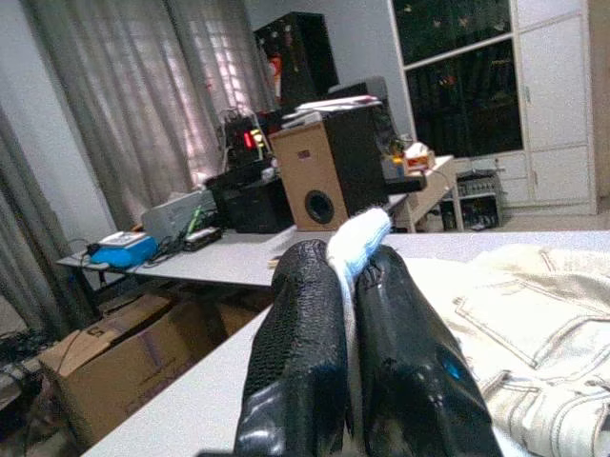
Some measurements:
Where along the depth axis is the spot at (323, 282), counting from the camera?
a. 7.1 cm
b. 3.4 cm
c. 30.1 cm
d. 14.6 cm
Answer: a
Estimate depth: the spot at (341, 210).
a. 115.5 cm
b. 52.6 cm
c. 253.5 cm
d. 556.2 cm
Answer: a
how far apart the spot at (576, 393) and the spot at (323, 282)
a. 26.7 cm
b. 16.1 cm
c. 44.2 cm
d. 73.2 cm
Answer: c
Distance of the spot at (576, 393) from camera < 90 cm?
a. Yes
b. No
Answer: a
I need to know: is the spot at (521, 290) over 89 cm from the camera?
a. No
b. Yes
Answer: a
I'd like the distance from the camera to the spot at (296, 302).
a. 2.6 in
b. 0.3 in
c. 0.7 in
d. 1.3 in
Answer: a
